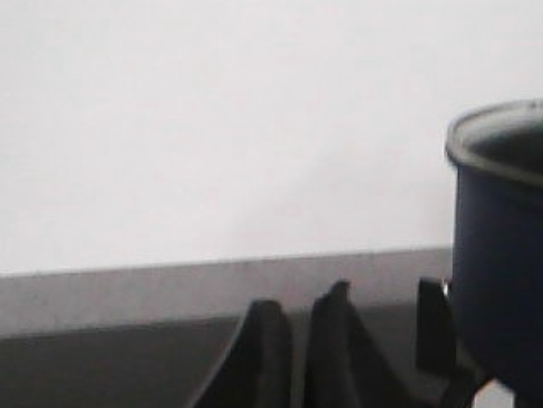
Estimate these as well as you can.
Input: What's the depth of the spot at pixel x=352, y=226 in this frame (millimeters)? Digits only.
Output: 605
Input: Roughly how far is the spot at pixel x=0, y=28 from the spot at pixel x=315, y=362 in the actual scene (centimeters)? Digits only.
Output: 47.5
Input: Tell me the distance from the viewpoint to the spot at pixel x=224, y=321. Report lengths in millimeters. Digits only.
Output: 509
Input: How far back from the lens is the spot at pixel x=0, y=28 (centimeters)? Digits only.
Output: 52.2
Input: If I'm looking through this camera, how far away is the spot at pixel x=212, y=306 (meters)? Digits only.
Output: 0.531
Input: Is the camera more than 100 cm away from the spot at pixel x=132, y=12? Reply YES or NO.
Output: NO.
